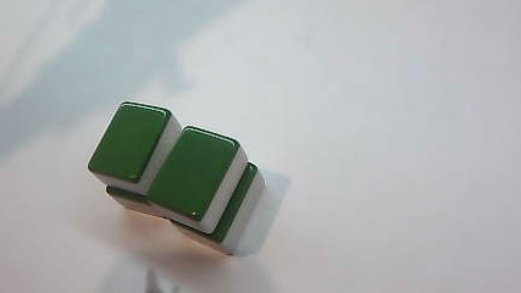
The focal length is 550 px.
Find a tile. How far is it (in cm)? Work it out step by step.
Position in the image: (195, 181)
Edges: (177, 219), (218, 135)
Apparent span = √((218 - 177)² + (219 - 135)²) = 93 px
Physical span ≈ 4.4 cm
Distance from the camera = focal length · physical span / apparent span = 550 · 4.4 / 93 = 26.0 cm
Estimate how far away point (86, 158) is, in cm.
35.1
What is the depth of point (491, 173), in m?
0.261
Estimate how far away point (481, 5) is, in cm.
31.6
